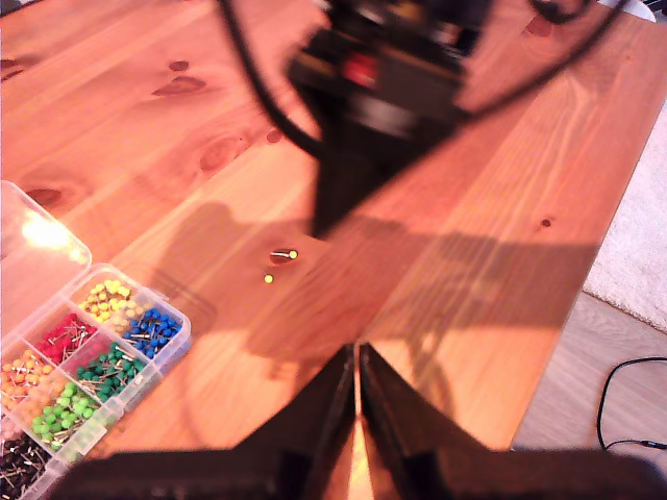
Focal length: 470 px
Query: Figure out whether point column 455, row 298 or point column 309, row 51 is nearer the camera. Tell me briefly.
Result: Point column 309, row 51 is closer.
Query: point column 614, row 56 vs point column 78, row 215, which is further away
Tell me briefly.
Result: Point column 614, row 56.
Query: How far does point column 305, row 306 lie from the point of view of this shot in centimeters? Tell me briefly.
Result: That's 25.5 centimetres.
